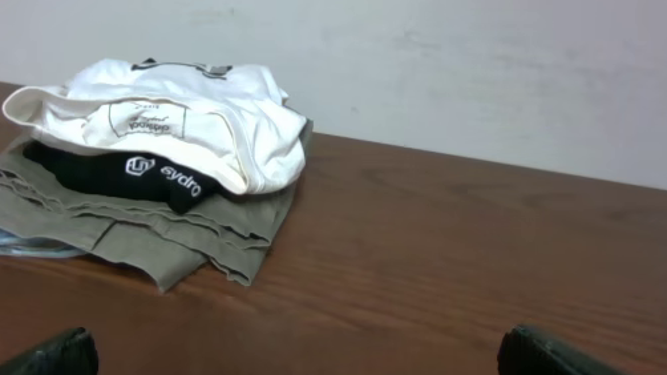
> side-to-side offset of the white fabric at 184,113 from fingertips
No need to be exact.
4 in left
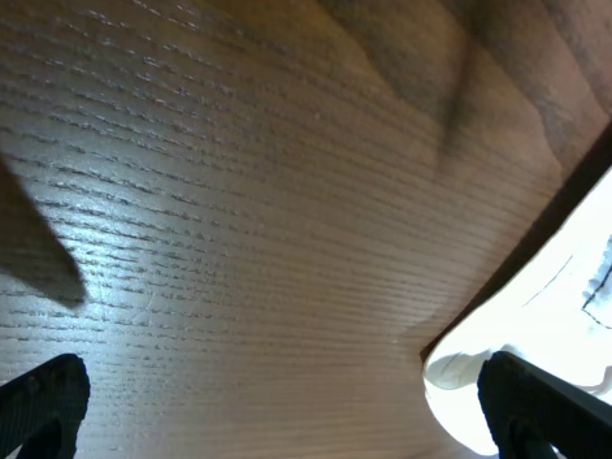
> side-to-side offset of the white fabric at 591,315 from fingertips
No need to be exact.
5 in right
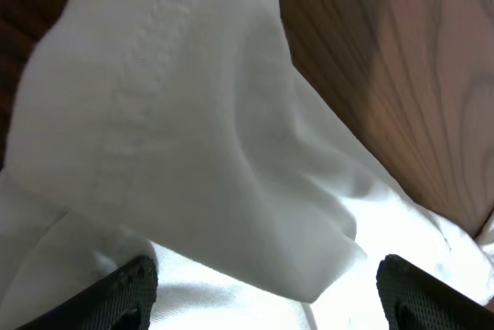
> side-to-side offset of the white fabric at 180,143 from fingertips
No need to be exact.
1 in left
